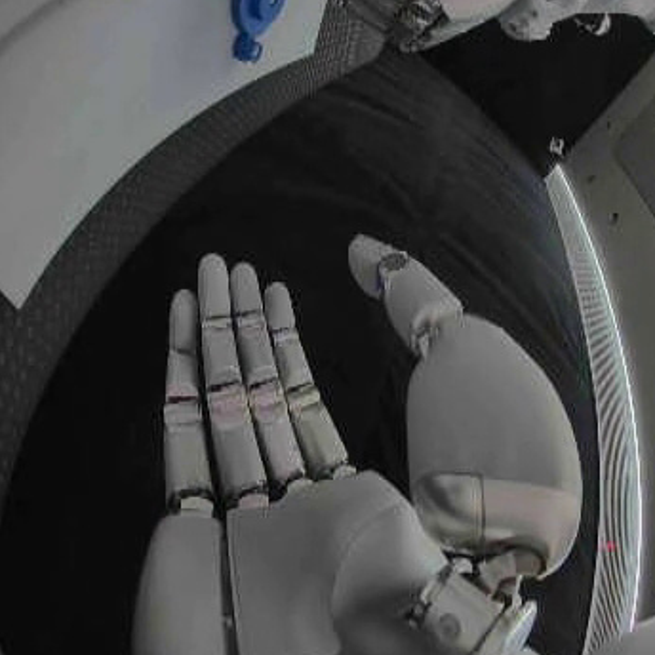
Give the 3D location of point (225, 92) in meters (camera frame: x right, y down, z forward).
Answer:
(-0.104, -0.181, 0.199)

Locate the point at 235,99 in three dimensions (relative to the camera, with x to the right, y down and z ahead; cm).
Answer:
(-10.5, -19.6, 22.8)

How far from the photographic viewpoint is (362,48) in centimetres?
45.6

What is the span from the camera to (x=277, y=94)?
29.6 centimetres

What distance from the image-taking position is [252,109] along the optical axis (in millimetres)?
269

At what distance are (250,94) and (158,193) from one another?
0.460 feet

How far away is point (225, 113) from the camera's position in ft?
0.75

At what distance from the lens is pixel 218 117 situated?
22.0 cm

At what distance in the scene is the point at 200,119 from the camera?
0.20 m

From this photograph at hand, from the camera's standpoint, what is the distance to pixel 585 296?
121.1cm

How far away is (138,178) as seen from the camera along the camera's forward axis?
16.6 centimetres

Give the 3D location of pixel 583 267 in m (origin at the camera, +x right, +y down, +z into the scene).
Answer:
(1.888, -0.362, 1.269)

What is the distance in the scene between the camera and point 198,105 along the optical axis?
0.18m
